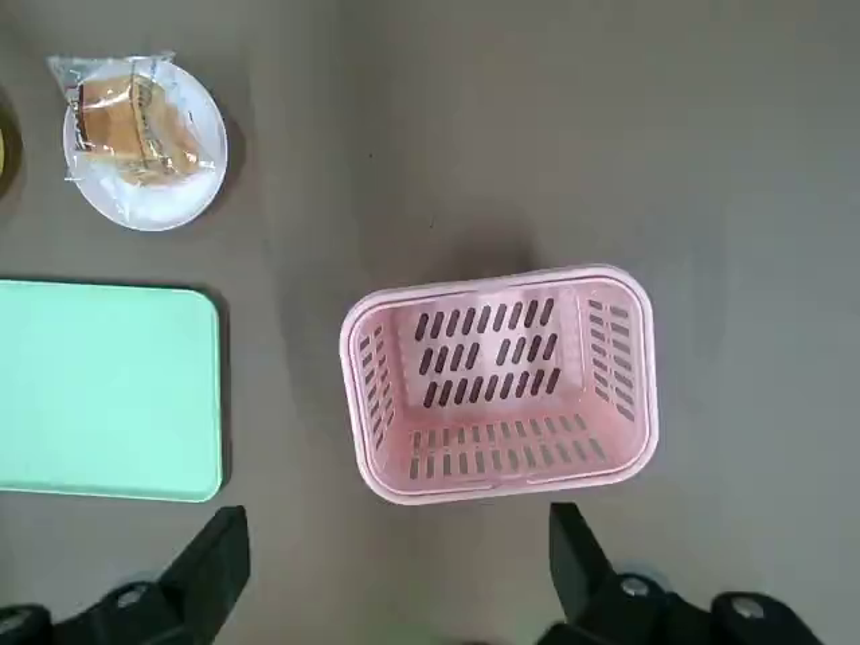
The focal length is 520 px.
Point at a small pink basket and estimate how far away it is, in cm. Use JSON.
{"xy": [500, 386], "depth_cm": 61.9}
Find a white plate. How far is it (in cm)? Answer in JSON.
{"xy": [148, 207], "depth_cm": 59.3}
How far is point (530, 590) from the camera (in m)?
0.658
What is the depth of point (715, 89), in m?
0.556
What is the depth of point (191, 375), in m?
0.624
